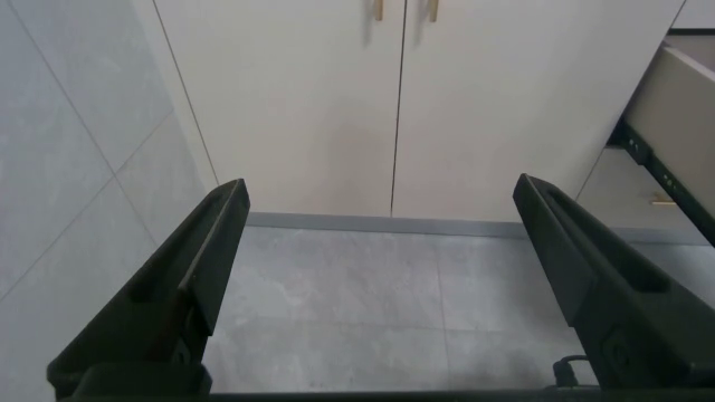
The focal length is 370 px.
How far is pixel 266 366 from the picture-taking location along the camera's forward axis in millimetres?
714

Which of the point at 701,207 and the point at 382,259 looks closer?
the point at 701,207

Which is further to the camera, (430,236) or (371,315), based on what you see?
(430,236)

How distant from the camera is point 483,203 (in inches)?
32.87

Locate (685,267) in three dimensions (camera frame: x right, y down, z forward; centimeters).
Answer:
(85.1, 15.6, 91.4)

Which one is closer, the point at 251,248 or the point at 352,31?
the point at 352,31

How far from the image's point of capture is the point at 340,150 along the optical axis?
2.463ft

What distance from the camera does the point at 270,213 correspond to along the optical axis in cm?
89.8

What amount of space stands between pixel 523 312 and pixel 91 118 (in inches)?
34.66

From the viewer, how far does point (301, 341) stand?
75.5cm

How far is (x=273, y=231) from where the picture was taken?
39.39 inches

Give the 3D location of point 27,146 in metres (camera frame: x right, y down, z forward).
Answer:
(-0.363, -0.066, 0.400)

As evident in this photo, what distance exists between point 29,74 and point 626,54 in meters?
0.83

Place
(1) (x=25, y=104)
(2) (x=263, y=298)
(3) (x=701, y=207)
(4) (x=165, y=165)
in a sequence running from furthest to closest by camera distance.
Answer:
(2) (x=263, y=298)
(4) (x=165, y=165)
(3) (x=701, y=207)
(1) (x=25, y=104)

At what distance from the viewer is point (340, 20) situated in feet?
1.87

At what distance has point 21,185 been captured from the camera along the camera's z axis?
0.39 meters

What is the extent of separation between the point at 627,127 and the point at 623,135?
15 mm

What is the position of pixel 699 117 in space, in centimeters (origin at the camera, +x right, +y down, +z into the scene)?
(49.3, -12.6, 50.7)

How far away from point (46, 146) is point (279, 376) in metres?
0.53

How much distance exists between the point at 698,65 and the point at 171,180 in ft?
2.94

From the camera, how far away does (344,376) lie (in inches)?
27.74

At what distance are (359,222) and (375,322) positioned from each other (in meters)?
0.28

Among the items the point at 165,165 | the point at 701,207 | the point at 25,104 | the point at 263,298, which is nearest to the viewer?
the point at 25,104
